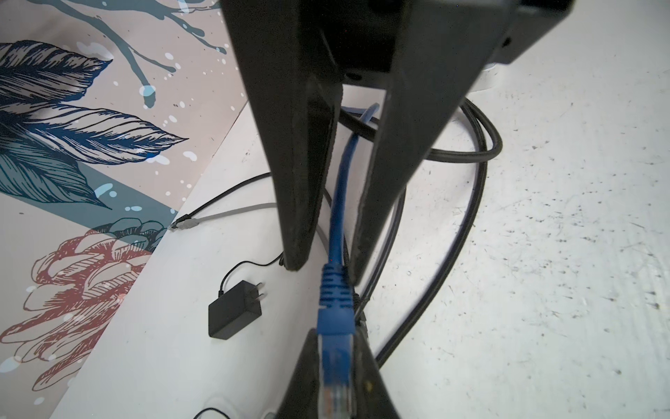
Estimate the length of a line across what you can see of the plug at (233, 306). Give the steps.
True size ~ 4.1 cm
Opposite edges: (224, 293), (247, 325)
Apparent size = sqrt((247 - 224)**2 + (325 - 293)**2) = 39 px
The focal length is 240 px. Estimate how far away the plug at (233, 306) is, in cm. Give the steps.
Distance from the camera = focal length * true size / apparent size = 240 * 4.1 / 39 = 25.2 cm
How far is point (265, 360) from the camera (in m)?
0.23
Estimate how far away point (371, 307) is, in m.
0.21
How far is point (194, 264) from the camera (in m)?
0.35
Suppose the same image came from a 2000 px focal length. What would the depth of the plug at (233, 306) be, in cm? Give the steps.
Distance from the camera = focal length * true size / apparent size = 2000 * 4.1 / 39 = 210.3 cm
